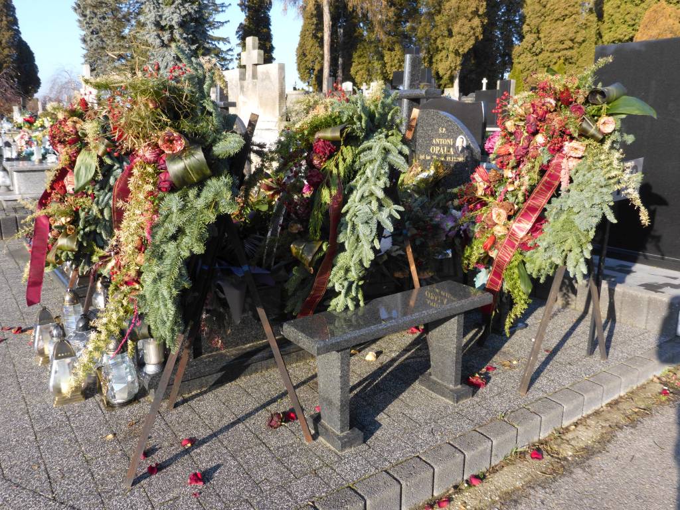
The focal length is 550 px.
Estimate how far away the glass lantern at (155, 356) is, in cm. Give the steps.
Endpoints: (152, 338), (152, 375)
True size: about 17.6 cm
Size in the image = 375 - 338 = 37 px
Depth = focal length * true size / size in the image = 550 * 17.6 / 37 = 261.6 cm
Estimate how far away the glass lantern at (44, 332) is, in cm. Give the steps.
Endpoints: (48, 308), (38, 363)
True size: about 32.0 cm
Size in the image = sqrt((48 - 38)^2 + (363 - 308)^2) = 56 px
Depth = focal length * true size / size in the image = 550 * 32.0 / 56 = 314.3 cm
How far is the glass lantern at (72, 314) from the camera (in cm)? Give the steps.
Endpoints: (72, 289), (68, 335)
True size: about 29.8 cm
Size in the image = sqrt((72 - 68)^2 + (335 - 289)^2) = 46 px
Depth = focal length * true size / size in the image = 550 * 29.8 / 46 = 356.3 cm
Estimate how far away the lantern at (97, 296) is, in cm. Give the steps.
Endpoints: (104, 278), (95, 315)
True size: about 26.2 cm
Size in the image = sqrt((104 - 95)^2 + (315 - 278)^2) = 38 px
Depth = focal length * true size / size in the image = 550 * 26.2 / 38 = 379.2 cm
